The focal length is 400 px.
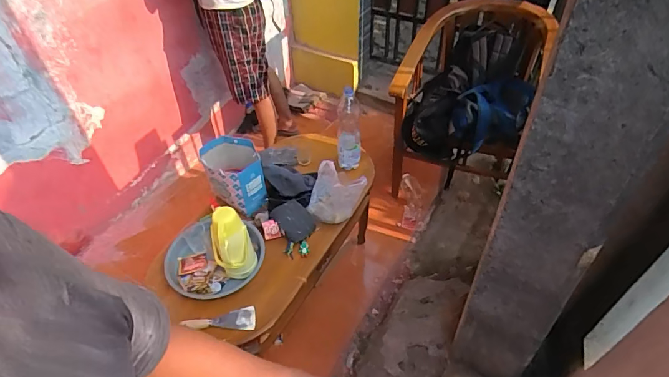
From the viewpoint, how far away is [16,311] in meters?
0.213

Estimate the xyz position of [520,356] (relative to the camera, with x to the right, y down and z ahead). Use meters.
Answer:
(0.486, 0.438, 1.043)

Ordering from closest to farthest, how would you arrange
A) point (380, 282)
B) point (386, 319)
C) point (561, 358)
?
point (561, 358) < point (386, 319) < point (380, 282)

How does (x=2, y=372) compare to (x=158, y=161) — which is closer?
(x=2, y=372)

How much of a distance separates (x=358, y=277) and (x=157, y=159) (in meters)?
1.040

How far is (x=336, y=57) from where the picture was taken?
235.0 cm

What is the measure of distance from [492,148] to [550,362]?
81.5 cm

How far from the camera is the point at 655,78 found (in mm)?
529

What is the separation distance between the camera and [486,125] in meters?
1.624

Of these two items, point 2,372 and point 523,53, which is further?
point 523,53

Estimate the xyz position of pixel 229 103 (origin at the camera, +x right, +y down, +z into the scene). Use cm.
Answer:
(-53.6, -43.4, 207.5)

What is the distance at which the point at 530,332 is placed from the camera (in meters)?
0.969

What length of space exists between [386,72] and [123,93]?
150.8 cm

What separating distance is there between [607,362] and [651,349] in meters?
0.190

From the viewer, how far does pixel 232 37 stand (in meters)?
1.465

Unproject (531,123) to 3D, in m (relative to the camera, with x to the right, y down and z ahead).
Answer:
(0.332, -0.109, 0.681)

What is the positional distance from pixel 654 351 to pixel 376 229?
125.3 centimetres

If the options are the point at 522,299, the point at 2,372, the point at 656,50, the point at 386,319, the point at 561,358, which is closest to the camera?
the point at 2,372

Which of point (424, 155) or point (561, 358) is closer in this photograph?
point (561, 358)

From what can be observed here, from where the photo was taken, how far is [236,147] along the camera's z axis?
1.299 meters

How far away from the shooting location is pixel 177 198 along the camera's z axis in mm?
2021

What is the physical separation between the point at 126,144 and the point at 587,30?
164.9cm

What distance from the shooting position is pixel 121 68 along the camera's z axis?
1.508 meters
